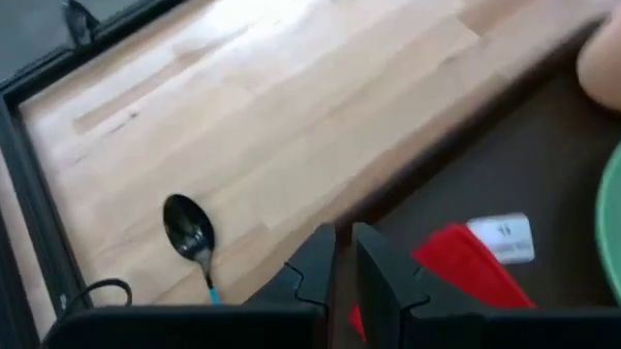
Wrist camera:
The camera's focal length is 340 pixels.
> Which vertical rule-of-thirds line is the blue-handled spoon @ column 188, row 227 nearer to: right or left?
left
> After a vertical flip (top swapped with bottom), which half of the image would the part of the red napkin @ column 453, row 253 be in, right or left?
right
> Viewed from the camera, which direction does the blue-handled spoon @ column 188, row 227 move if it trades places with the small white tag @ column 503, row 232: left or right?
right
